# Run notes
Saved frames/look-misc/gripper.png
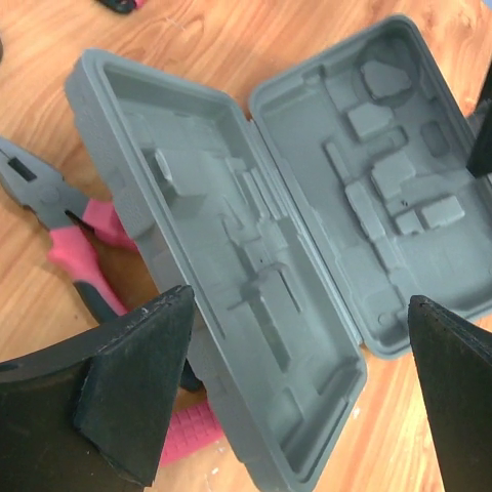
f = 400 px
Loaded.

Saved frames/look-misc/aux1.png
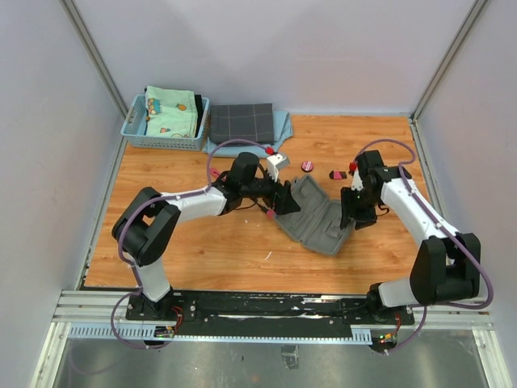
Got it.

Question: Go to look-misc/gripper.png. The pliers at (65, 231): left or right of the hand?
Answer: left

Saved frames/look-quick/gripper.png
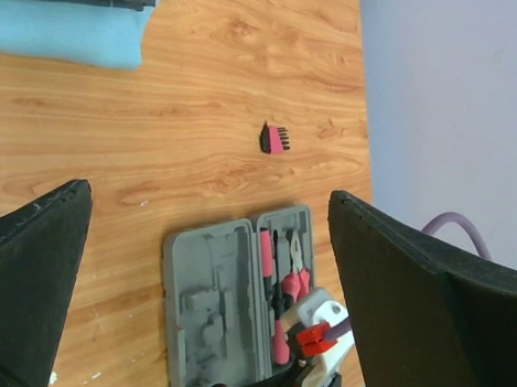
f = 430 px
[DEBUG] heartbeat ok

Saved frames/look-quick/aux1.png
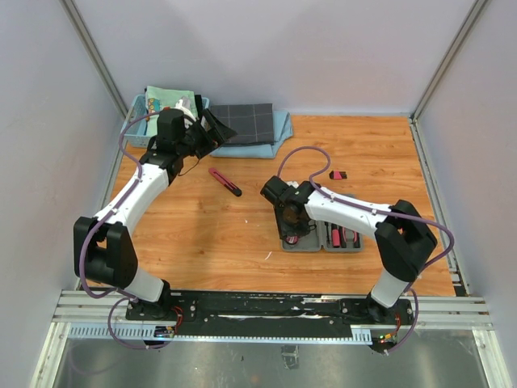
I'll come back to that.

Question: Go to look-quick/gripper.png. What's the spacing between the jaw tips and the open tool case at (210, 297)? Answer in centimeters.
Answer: approx. 32.7 cm

